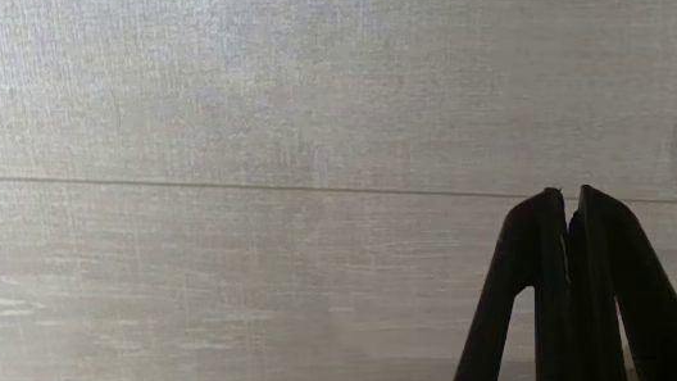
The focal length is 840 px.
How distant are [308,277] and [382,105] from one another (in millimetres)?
119

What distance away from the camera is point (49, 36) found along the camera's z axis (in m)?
0.502

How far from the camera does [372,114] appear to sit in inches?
18.91

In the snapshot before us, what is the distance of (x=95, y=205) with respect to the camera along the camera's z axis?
0.534m

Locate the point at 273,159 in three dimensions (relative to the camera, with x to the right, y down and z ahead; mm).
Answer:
(-35, -17, 501)

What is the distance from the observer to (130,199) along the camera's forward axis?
0.528 metres

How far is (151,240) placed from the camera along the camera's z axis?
53.5cm

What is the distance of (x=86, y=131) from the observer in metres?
0.518

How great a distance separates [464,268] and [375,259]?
2.15 inches

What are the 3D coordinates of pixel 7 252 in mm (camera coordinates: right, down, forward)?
(-199, 39, 558)

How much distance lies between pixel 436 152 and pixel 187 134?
14.3cm

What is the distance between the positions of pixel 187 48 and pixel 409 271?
0.178 m

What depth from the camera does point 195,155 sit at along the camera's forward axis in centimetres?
51.0

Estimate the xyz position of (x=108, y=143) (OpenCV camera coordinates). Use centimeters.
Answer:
(-12.9, -2.6, 51.8)

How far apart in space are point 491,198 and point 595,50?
0.102 m

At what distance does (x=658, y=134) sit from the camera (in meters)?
0.451

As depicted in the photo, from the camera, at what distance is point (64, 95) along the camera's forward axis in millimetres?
512

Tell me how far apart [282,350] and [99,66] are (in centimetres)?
20.0
